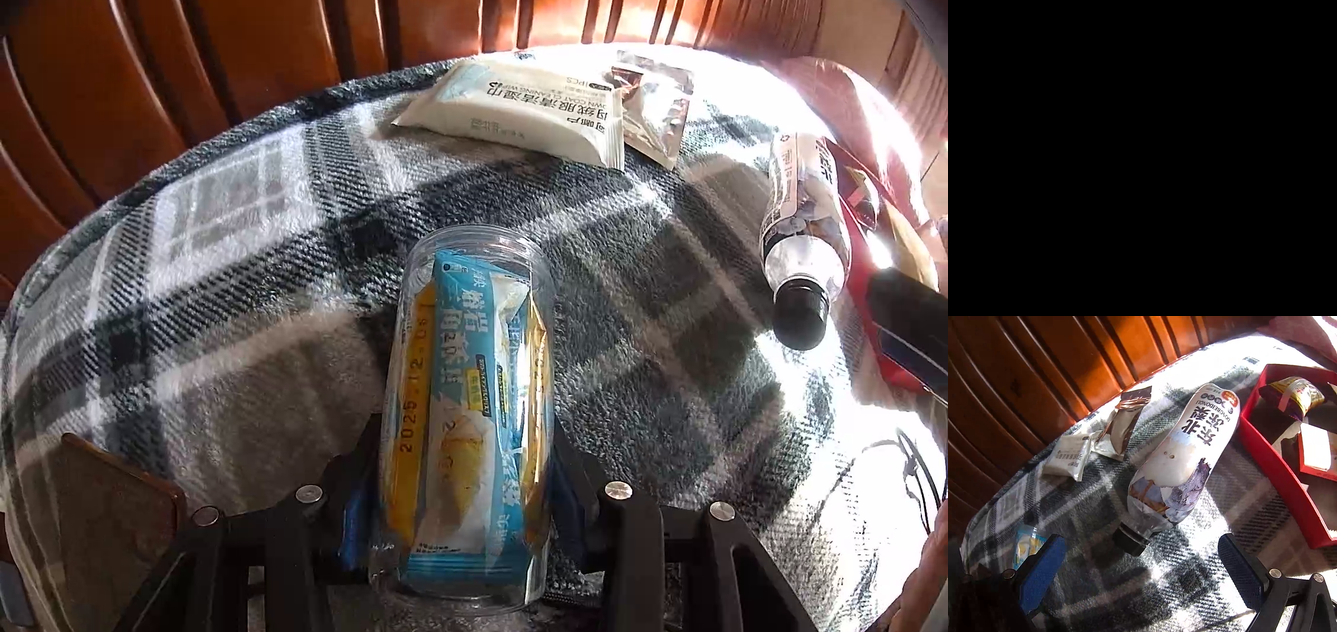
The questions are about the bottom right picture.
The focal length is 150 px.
How far back from the lens is point x=1256, y=455 (centimeters)? Answer in a sentence.

The estimated depth of point x=1256, y=455 from the camera is 17.1 centimeters.

Which is closest to the camera between point x=1098, y=449 and point x=1197, y=514? Answer in a sentence.

Of point x=1098, y=449 and point x=1197, y=514, nearest the camera position is point x=1197, y=514.

how far away is the panelling @ x=1032, y=377 from the camera in this shot
Report lengths in centimeters. Answer in a sentence.

The distance between the lens and the panelling @ x=1032, y=377 is 20.0 centimeters.

If you measured straight from the panelling @ x=1032, y=377 to point x=1160, y=553 with a ruler, what would you get (centimeters)? Answer in a sentence.

A straight line from the panelling @ x=1032, y=377 to point x=1160, y=553 would be 34.5 centimeters long.

What depth would a depth sensor at the camera report for point x=1160, y=553 (centimeters)? Answer in a sentence.

The range from the camera to point x=1160, y=553 is 18.4 centimeters.

Measure point x=1060, y=578 to point x=1256, y=455, straight line. Report lengths in centimeters. Answer in a sentence.

The distance of point x=1060, y=578 from point x=1256, y=455 is about 32.9 centimeters.

Please tell me the depth of point x=1007, y=536 as seen from the camera. Report lengths in centimeters. Answer in a sentence.

In this image, the depth of point x=1007, y=536 is roughly 24.3 centimeters.

Camera distance of point x=1254, y=534 (centimeters)? Answer in a sentence.

As far as I can tell, point x=1254, y=534 is 15.1 centimeters from the camera.

